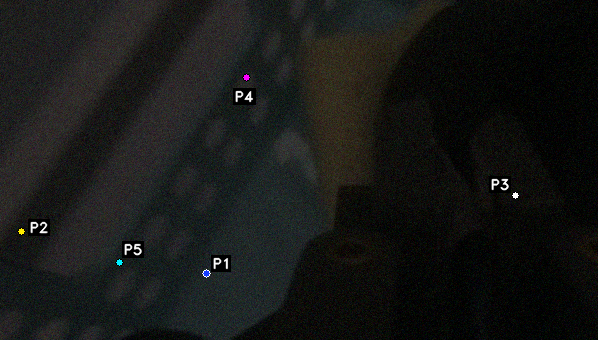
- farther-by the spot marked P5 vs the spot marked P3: 8.0 centimetres
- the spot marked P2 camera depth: 12.6 centimetres
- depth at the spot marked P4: 17.1 centimetres
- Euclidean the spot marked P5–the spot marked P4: 5.7 centimetres
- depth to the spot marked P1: 19.6 centimetres
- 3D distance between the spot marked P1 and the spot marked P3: 13.4 centimetres
